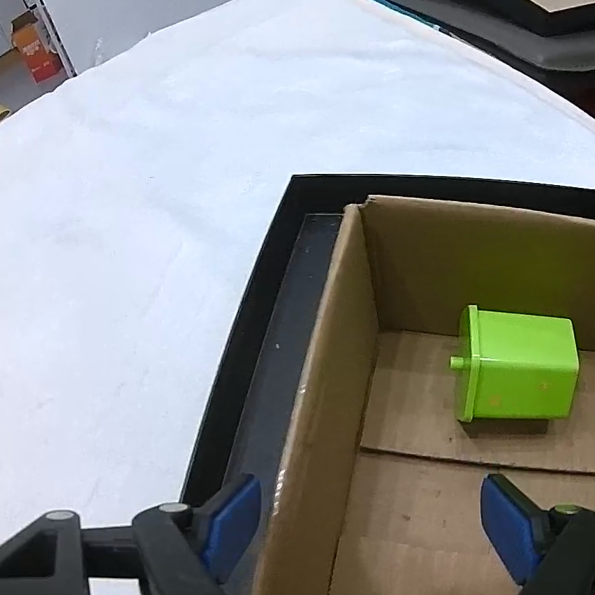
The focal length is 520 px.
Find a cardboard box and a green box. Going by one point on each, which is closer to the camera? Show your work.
Cardboard box: pixel (307, 383), depth ≈ 17.4 cm
Green box: pixel (517, 370), depth ≈ 21.5 cm
Depths: 17.4 < 21.5
Closer: cardboard box
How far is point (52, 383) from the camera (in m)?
0.303
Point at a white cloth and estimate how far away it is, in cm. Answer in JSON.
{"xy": [211, 126], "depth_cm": 42.5}
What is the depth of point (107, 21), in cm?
116.1
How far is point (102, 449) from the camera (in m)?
0.276
